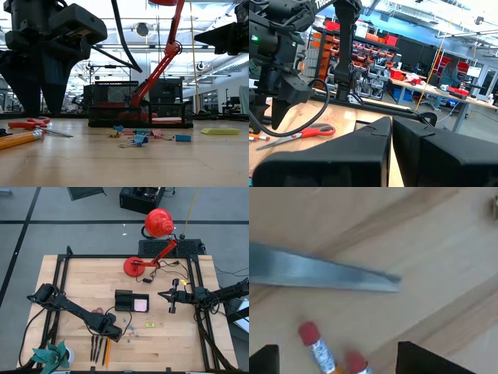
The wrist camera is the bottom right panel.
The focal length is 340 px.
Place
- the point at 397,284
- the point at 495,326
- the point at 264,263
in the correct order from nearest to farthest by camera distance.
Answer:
the point at 264,263 → the point at 397,284 → the point at 495,326

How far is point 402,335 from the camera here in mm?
147

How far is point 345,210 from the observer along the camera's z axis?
128mm

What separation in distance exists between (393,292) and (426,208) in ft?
0.114

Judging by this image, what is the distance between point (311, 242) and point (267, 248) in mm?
17

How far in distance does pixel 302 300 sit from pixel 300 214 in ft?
0.106

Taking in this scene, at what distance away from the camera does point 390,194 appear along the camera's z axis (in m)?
0.132

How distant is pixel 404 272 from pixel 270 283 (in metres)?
0.053

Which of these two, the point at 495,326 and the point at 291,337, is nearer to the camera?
the point at 291,337

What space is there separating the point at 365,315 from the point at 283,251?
0.139ft

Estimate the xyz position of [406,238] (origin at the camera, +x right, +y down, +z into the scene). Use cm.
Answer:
(1.2, -1.6, 13.8)

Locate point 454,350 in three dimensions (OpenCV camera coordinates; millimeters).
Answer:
(34, 30, 157)

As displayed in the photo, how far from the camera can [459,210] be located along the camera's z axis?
5.61 inches

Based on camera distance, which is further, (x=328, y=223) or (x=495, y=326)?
(x=495, y=326)

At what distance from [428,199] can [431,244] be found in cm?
1.7

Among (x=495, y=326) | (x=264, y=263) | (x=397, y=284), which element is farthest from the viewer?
(x=495, y=326)

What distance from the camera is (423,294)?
14.6 centimetres

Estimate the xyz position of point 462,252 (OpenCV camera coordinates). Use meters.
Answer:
(0.034, -0.011, 0.147)

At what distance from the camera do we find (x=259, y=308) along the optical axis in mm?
124

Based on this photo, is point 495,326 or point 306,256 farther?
point 495,326

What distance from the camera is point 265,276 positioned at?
0.120 metres

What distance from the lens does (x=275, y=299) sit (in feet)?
0.412

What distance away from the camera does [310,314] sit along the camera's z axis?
0.432ft
